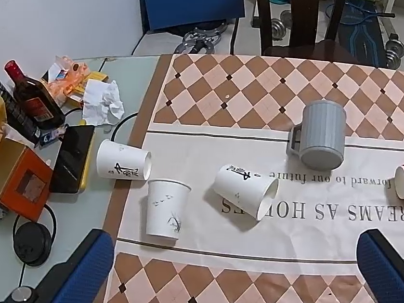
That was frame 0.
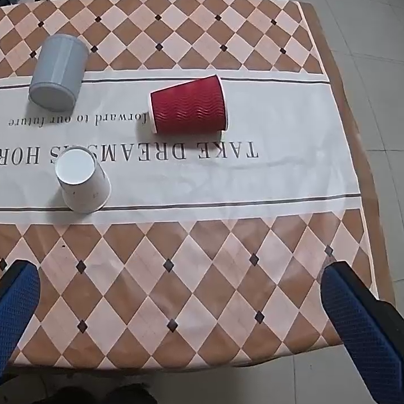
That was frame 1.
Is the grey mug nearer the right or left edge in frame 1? left
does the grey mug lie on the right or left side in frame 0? right
